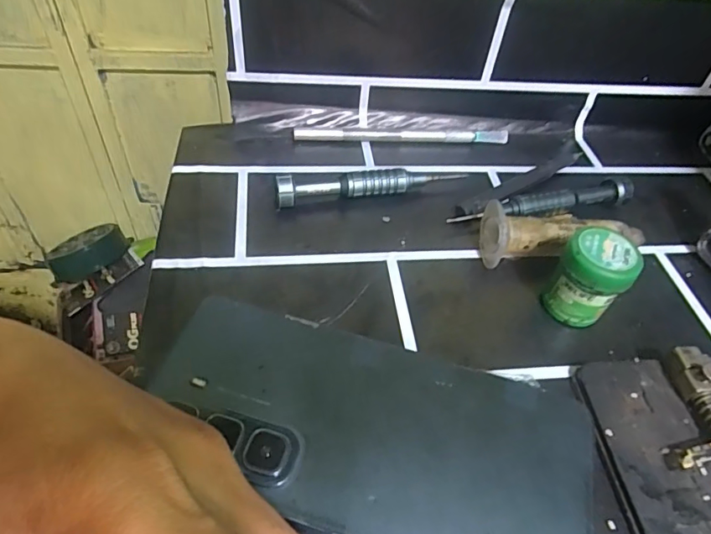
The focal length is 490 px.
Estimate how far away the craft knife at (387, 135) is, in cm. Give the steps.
Edge pixels: (293, 134), (508, 137)
Real size across the line of sight ~ 13.9 cm
Size in pixels = sqrt((508 - 293)**2 + (137 - 134)**2) = 215 px
Depth = focal length * real size / size in pixels = 490 * 13.9 / 215 = 31.7 cm
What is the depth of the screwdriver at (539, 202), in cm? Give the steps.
Edge pixels: (448, 219), (633, 194)
Real size across the line of sight ~ 10.6 cm
Size in pixels = sqrt((633 - 448)**2 + (219 - 194)**2) = 187 px
Depth = focal length * real size / size in pixels = 490 * 10.6 / 187 = 27.8 cm
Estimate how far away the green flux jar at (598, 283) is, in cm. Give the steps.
Edge pixels: (619, 234), (560, 322)
Real size across the line of sight ~ 4.9 cm
Size in pixels = sqrt((619 - 560)**2 + (322 - 234)**2) = 106 px
Depth = focal length * real size / size in pixels = 490 * 4.9 / 106 = 22.7 cm
